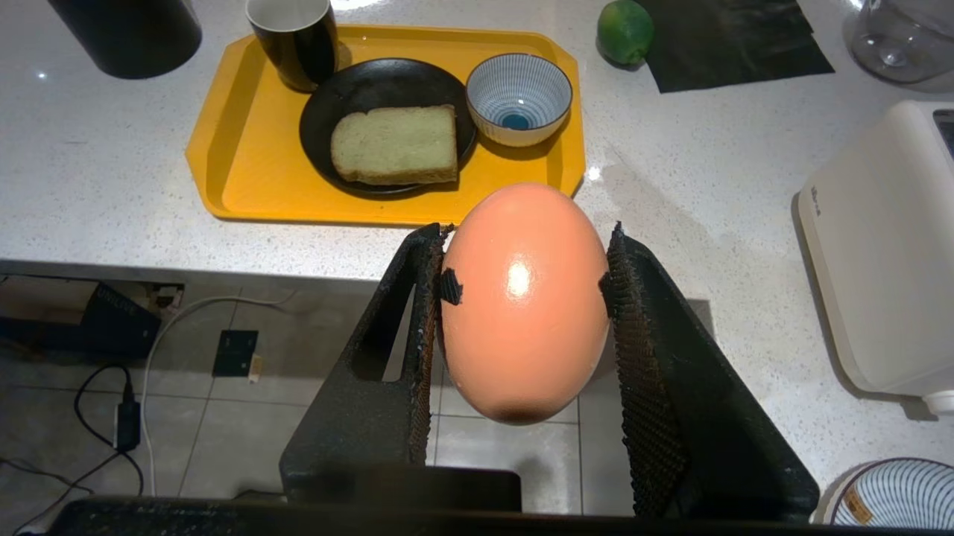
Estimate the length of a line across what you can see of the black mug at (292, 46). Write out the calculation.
Actual size ≈ 8.2 cm
Opposite edges: (261, 46), (338, 46)
Size in pixels = 338 − 261 = 77 px
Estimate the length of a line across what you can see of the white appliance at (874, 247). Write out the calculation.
Actual size ≈ 23.5 cm
Opposite edges: (874, 123), (874, 392)
Size in pixels = 392 − 123 = 269 px
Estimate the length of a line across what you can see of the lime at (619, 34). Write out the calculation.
Actual size ≈ 6.8 cm
Opposite edges: (597, 34), (654, 34)
Size in pixels = 654 − 597 = 57 px
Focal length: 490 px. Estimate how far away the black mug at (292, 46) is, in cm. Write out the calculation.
Depth = focal length × actual size ÷ size in pixels = 490 × 8.2 ÷ 77 = 52.2 cm
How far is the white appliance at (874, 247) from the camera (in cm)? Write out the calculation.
Depth = focal length × actual size ÷ size in pixels = 490 × 23.5 ÷ 269 = 42.8 cm
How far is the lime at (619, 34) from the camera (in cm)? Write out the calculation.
Depth = focal length × actual size ÷ size in pixels = 490 × 6.8 ÷ 57 = 58.5 cm
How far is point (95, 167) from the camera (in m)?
0.54
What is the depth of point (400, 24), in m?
0.65
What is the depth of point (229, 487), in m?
1.15
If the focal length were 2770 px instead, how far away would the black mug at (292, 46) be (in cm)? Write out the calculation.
Depth = focal length × actual size ÷ size in pixels = 2770 × 8.2 ÷ 77 = 295.0 cm
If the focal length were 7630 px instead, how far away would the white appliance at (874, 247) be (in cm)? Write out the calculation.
Depth = focal length × actual size ÷ size in pixels = 7630 × 23.5 ÷ 269 = 666.6 cm
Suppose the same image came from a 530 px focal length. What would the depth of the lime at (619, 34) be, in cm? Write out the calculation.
Depth = focal length × actual size ÷ size in pixels = 530 × 6.8 ÷ 57 = 63.2 cm
